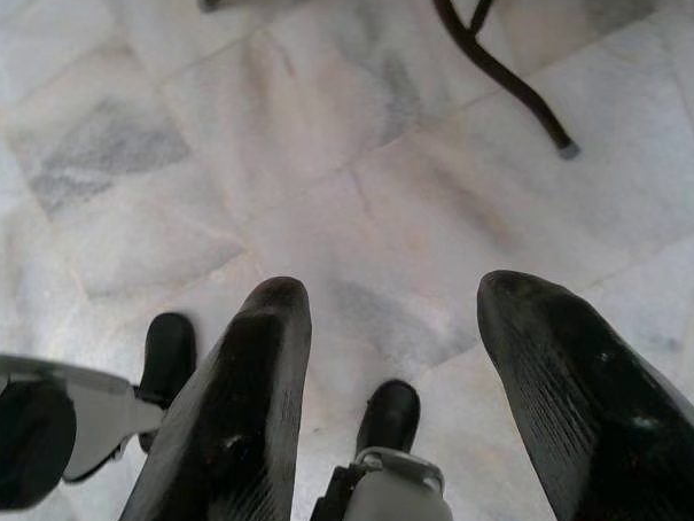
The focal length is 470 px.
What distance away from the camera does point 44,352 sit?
0.680 m

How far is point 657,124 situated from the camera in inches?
27.05

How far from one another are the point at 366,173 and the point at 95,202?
0.419 meters

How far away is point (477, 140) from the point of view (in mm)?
695

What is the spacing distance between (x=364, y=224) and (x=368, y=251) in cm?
4.2

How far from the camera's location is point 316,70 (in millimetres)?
725

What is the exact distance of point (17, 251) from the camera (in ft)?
2.325

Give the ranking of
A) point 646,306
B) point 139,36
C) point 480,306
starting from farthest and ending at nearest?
point 139,36, point 646,306, point 480,306

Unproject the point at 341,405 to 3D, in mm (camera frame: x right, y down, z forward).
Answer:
(-8, 203, 649)

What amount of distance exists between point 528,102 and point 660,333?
1.208 ft

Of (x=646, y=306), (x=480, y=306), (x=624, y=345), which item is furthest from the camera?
(x=646, y=306)

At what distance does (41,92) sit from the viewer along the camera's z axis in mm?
750

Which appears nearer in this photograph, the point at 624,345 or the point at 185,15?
the point at 624,345

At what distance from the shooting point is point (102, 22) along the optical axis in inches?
30.04

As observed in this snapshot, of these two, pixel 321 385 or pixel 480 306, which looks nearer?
pixel 480 306

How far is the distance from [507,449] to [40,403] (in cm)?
55.3

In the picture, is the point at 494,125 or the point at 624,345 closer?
the point at 624,345

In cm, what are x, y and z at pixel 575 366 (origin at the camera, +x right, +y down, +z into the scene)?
(3.1, 1.5, 6.4)

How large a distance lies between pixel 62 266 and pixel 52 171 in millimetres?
155

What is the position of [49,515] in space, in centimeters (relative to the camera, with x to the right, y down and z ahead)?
(-43.0, 36.9, 67.3)

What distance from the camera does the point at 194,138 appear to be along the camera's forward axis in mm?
718

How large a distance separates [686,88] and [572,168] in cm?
21.4

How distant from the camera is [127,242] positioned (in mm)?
700
